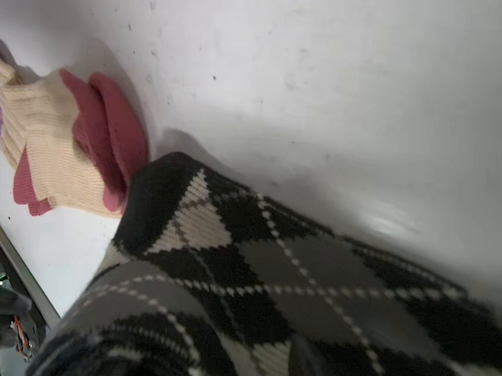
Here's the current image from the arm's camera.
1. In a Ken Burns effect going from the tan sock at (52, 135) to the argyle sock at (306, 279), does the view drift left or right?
right
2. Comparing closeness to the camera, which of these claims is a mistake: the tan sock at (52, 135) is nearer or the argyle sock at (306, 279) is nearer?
the tan sock is nearer
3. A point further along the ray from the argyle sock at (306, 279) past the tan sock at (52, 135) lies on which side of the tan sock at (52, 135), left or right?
left
